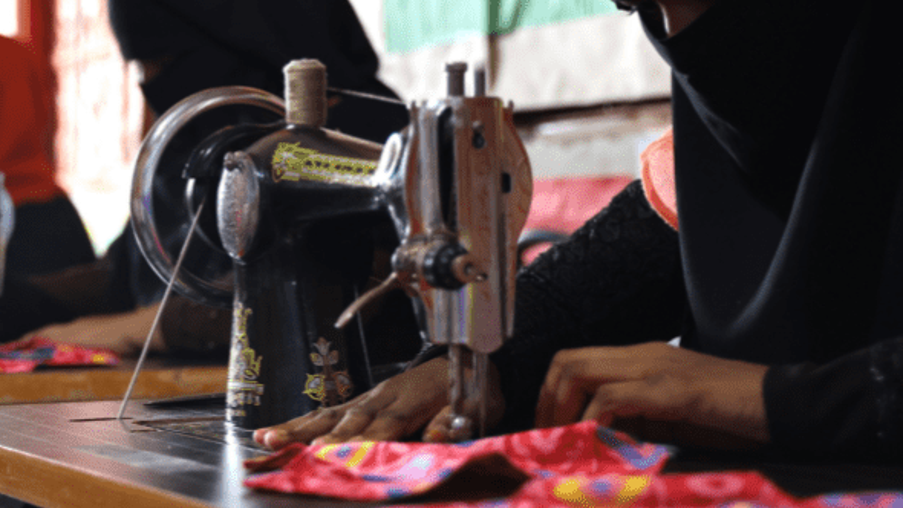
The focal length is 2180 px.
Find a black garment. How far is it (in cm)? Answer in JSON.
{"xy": [234, 29], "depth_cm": 225.0}
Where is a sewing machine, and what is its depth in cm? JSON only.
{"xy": [322, 228], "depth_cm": 170.2}
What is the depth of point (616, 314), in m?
1.859
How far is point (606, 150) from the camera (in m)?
2.755
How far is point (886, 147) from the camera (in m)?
1.647
